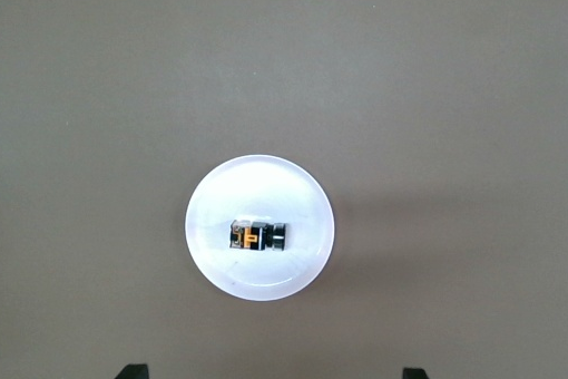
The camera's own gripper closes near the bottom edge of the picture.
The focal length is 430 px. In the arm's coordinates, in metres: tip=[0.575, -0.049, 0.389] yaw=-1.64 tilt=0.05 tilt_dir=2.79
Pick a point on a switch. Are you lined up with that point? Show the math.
Switch: pixel (258, 236)
Spot straight below the gripper: (300, 219)
Offset right in the picture ≈ -0.048 m
Offset up in the picture ≈ -0.015 m
Picture right, in the arm's axes = (cos(yaw), sin(yaw)) = (cos(-1.64), sin(-1.64)) = (-0.069, -0.998)
Picture up, in the arm's axes = (-sin(yaw), cos(yaw)) = (0.998, -0.069)
Move = offset right · picture right + offset up · picture up = -0.048 · (-0.069, -0.998) + (-0.015) · (0.998, -0.069) = (-0.012, 0.049) m
Target = tip + move = (0.575, -0.049) + (-0.012, 0.049) = (0.563, 0.000) m
Length of the move = √((-0.012)² + 0.049²) = 0.050 m
Lined up (within 0.02 m)? 0.050 ≥ 0.02, so no
